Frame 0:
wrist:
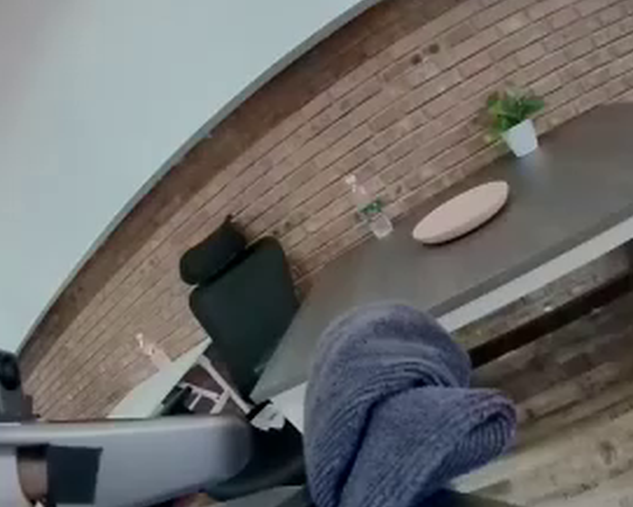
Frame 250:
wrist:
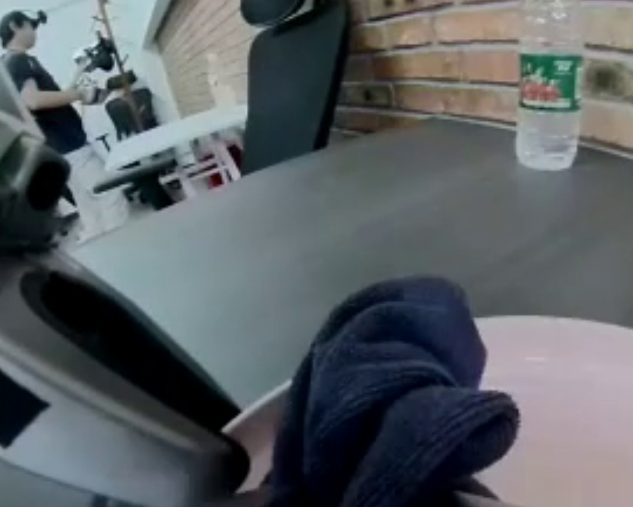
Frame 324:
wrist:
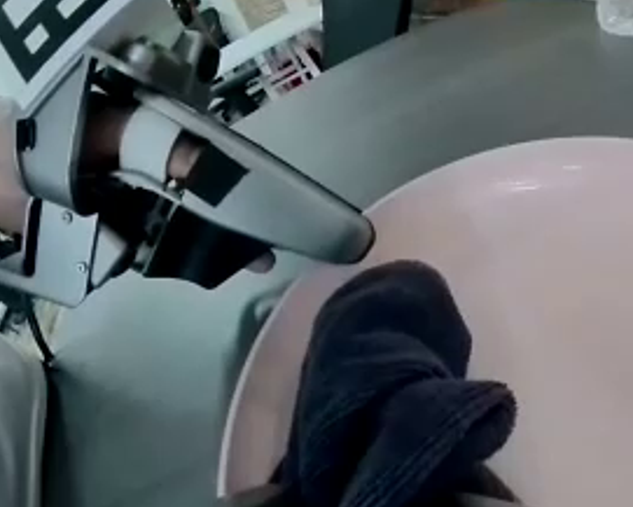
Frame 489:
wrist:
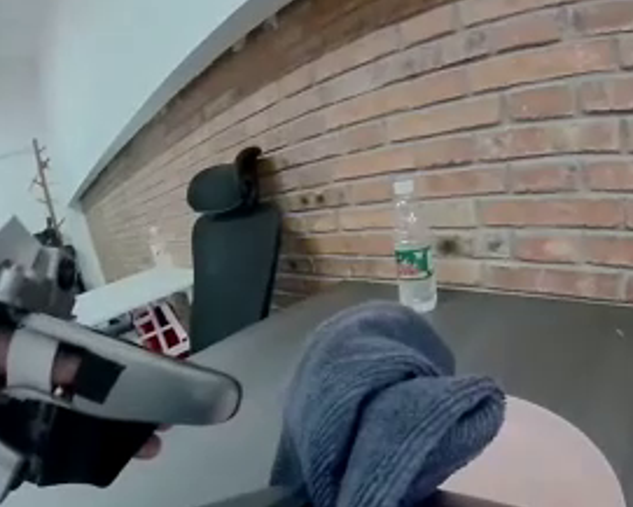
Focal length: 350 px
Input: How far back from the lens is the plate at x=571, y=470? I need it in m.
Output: 0.187 m
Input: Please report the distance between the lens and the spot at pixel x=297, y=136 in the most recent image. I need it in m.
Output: 0.888 m
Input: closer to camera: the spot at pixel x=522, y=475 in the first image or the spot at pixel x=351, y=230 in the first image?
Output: the spot at pixel x=522, y=475 in the first image
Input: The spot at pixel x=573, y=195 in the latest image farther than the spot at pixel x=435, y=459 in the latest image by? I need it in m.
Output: 0.403 m
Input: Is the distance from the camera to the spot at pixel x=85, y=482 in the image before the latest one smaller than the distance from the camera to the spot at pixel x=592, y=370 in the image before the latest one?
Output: nope
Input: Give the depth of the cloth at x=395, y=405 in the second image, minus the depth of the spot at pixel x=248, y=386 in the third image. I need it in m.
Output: -0.052 m
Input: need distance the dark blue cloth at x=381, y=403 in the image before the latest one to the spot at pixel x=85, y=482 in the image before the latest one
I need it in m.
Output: 0.226 m
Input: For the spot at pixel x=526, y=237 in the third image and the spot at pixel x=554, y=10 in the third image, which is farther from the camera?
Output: the spot at pixel x=554, y=10 in the third image
